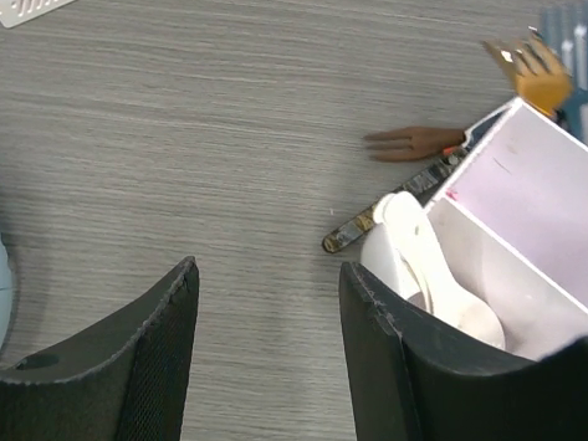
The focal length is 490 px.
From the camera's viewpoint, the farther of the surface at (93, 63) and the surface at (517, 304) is the surface at (93, 63).
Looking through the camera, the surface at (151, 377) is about 9.1cm away.
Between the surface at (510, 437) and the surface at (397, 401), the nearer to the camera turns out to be the surface at (510, 437).
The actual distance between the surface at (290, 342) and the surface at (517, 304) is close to 12.8cm.
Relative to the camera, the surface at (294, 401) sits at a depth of 28.5cm.
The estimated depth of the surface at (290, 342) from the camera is 29.3cm.
